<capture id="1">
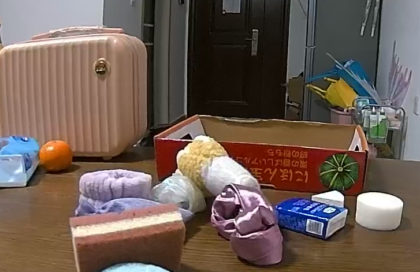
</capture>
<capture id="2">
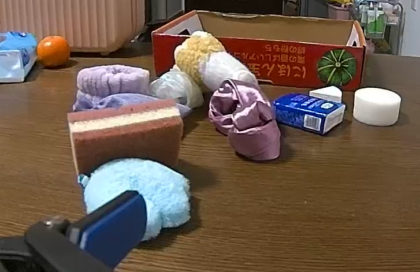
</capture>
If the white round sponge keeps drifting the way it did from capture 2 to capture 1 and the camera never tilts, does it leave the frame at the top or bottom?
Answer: Bottom.
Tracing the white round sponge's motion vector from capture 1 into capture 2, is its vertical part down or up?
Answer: Up.
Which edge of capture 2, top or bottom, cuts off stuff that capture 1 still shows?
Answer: Top.
